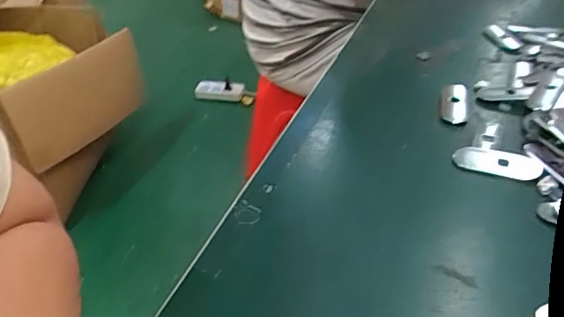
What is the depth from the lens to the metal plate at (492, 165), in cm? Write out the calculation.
Edge pixels: (452, 154), (543, 172)
Physical size across the view ~ 5.9 cm
Apparent size = sqrt((543 - 452)**2 + (172 - 154)**2) = 93 px
Focal length ~ 490 px
Depth = focal length * physical size / apparent size = 490 * 5.9 / 93 = 31.1 cm
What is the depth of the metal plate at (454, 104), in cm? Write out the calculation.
Edge pixels: (454, 84), (453, 125)
Physical size across the view ~ 3.1 cm
Apparent size = sqrt((454 - 453)**2 + (125 - 84)**2) = 41 px
Depth = focal length * physical size / apparent size = 490 * 3.1 / 41 = 37.0 cm
